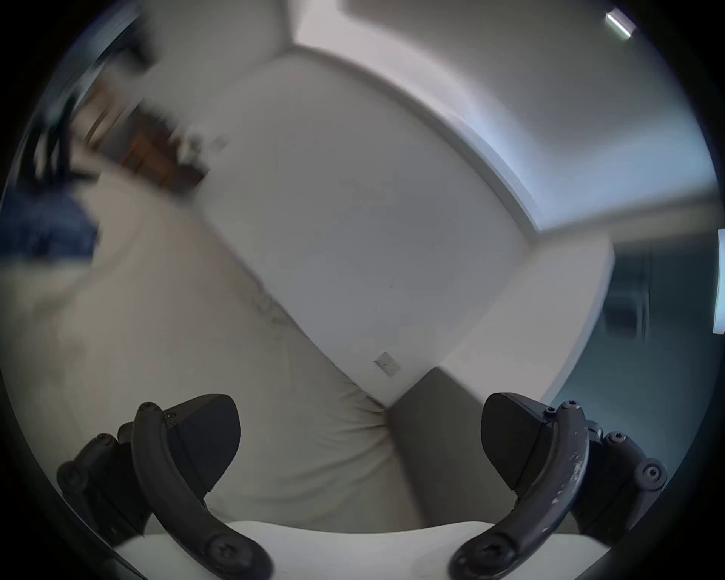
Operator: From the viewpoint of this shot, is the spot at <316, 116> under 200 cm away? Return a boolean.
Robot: True
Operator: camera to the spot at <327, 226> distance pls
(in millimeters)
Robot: The camera is 1356 mm from the spot at <327, 226>.
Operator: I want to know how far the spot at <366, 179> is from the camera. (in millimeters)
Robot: That's 1379 mm.
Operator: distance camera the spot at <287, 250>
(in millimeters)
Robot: Looks like 1333 mm.
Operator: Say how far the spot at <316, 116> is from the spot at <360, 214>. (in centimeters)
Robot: I get 97.0 cm.
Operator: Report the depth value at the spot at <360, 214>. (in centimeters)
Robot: The spot at <360, 214> sits about 137.6 cm away.
